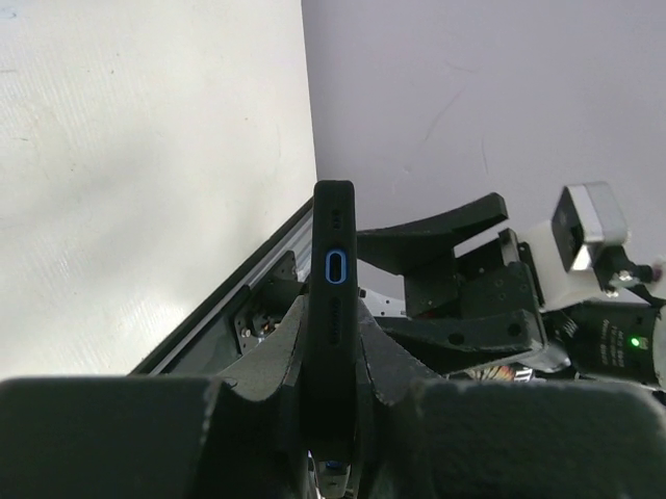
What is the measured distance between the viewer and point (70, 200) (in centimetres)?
31.4

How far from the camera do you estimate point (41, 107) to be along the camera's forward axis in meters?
0.286

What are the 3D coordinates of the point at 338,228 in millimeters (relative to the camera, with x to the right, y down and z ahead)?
(1, -7, 110)

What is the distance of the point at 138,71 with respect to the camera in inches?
14.32

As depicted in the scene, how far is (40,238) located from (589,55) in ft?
2.356

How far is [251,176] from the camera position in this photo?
22.44 inches

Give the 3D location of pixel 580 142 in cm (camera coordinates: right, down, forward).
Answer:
(39.7, -18.3, 65.6)

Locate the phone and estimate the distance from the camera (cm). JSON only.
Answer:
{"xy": [333, 239], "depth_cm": 10.9}

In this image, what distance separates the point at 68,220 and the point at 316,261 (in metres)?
0.293

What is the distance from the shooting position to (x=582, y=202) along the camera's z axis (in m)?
0.231

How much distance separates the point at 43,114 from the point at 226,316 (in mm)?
312

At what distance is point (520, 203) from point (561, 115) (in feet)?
0.524

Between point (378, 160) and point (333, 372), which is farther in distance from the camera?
point (378, 160)

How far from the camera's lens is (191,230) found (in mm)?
460

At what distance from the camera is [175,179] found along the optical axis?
0.425 m

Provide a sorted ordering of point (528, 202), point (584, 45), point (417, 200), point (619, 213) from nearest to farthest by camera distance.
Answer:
point (619, 213)
point (584, 45)
point (528, 202)
point (417, 200)

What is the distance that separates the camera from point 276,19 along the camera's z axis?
58.3 cm

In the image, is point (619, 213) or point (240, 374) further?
point (619, 213)
